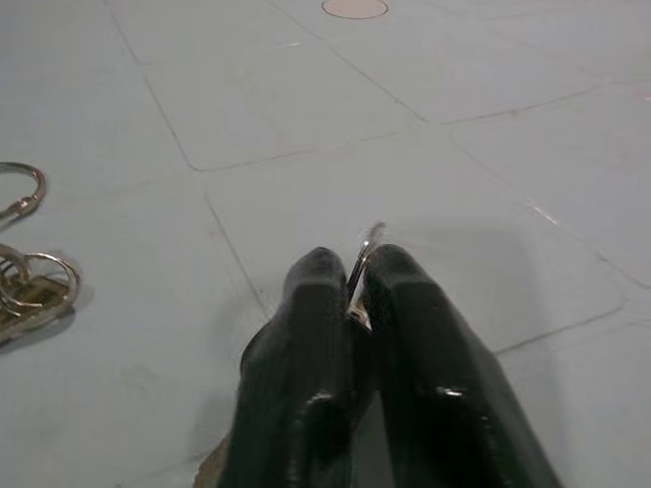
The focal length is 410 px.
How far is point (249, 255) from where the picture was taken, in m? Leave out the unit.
0.138
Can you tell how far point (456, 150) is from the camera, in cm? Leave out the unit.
18.4
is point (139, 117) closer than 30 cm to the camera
yes
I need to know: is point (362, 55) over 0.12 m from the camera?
yes
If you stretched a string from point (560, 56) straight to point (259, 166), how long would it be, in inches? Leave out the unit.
8.4
